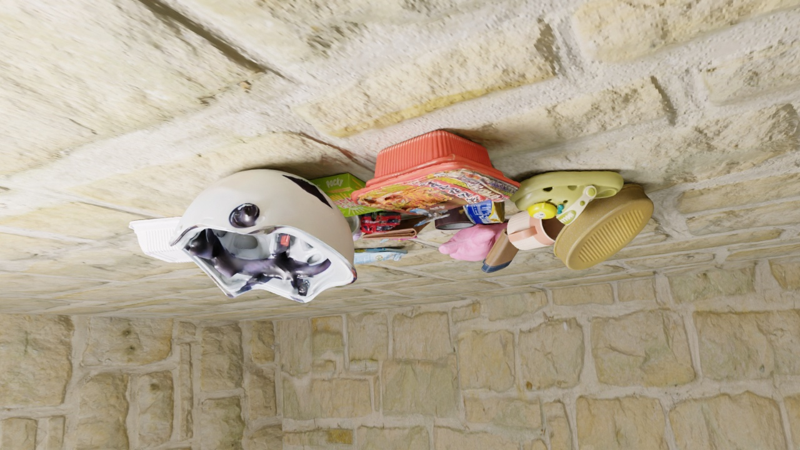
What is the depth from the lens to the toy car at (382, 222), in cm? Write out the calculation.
Edge pixels: (360, 224), (401, 218)
True size across the line of sight ≈ 7.6 cm
Size in pixels = √((401 − 360)² + (224 − 218)²) = 41 px
Focal length ≈ 570 px
Depth = focal length × true size ÷ size in pixels = 570 × 7.6 ÷ 41 = 105.7 cm
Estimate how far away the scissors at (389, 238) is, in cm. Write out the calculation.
Edge pixels: (362, 238), (415, 238)
True size across the line of sight ≈ 12.2 cm
Size in pixels = 415 − 362 = 53 px
Depth = focal length × true size ÷ size in pixels = 570 × 12.2 ÷ 53 = 131.2 cm
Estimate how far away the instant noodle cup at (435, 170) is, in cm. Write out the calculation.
Edge pixels: (350, 197), (503, 173)
True size across the line of sight ≈ 20.8 cm
Size in pixels = √((503 − 350)² + (197 − 173)²) = 155 px
Depth = focal length × true size ÷ size in pixels = 570 × 20.8 ÷ 155 = 76.5 cm
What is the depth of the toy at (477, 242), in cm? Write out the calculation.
Edge pixels: (438, 250), (506, 224)
True size across the line of sight ≈ 16.3 cm
Size in pixels = √((506 − 438)² + (250 − 224)²) = 73 px
Depth = focal length × true size ÷ size in pixels = 570 × 16.3 ÷ 73 = 127.3 cm
